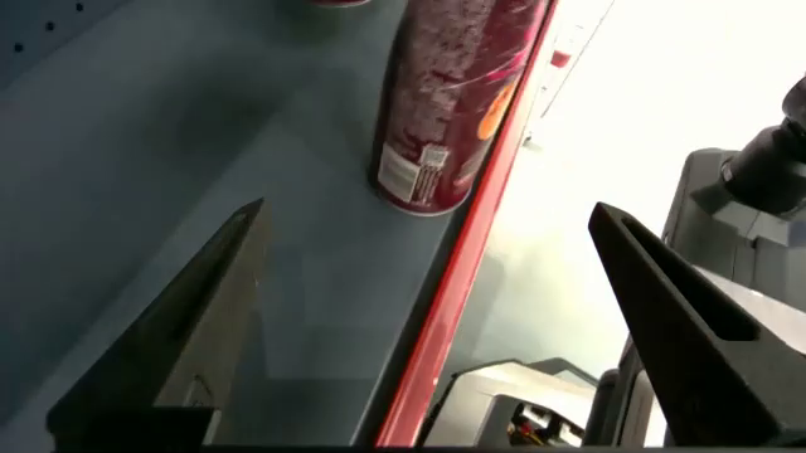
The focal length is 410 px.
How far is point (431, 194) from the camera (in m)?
0.236
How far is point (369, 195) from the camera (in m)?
0.251
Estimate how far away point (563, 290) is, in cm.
109.8
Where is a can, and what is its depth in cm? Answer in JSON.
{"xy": [466, 38], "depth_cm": 15.5}
